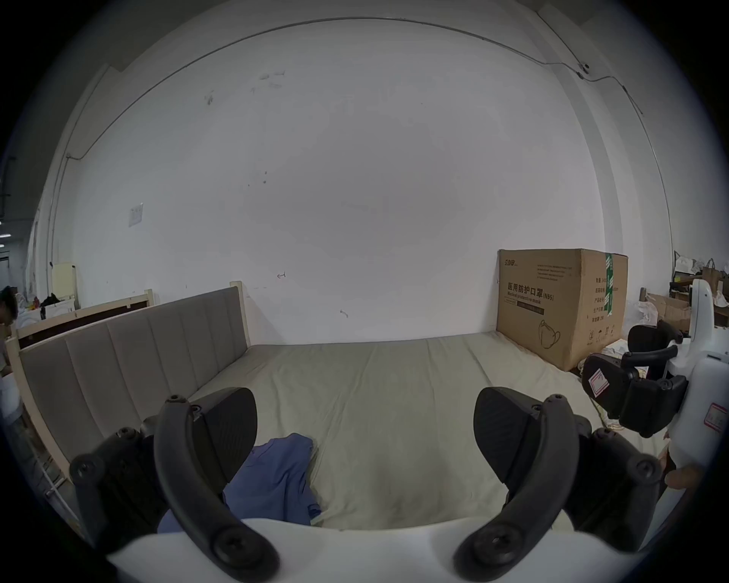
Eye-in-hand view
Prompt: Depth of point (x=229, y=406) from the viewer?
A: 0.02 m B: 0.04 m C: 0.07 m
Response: C: 0.07 m

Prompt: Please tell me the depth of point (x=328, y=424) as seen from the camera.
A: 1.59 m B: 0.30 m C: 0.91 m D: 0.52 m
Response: D: 0.52 m

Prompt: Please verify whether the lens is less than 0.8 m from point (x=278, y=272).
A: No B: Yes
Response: A: No

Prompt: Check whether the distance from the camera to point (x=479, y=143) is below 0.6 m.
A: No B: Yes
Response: A: No

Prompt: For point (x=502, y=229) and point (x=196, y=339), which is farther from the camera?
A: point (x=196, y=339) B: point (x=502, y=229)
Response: B: point (x=502, y=229)

